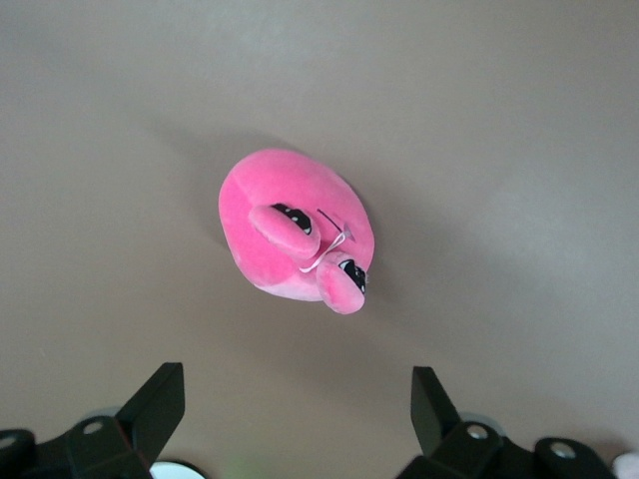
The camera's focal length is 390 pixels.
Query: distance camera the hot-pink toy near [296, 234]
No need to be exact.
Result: 30 cm from the camera.
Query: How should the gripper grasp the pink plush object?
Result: Gently, by its rounded body.
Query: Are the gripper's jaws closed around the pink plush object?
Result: No, they are not.
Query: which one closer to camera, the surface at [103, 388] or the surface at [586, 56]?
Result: The closer one is the surface at [586, 56].
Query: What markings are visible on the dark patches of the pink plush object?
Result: The dark patches bear small pale spots.
